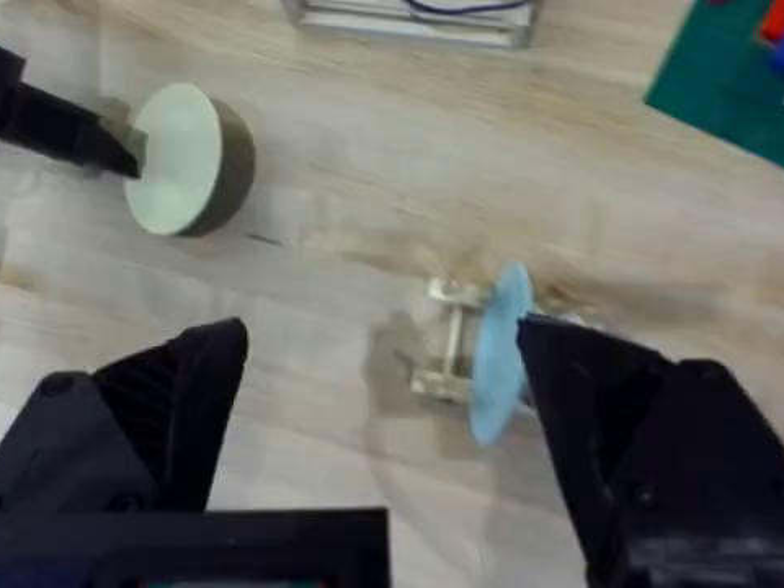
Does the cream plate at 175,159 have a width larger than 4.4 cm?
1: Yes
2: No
1: Yes
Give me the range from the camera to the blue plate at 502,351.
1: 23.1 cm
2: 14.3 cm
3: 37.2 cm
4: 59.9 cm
3: 37.2 cm
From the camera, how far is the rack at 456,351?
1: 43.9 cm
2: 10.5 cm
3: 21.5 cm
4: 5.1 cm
1: 43.9 cm
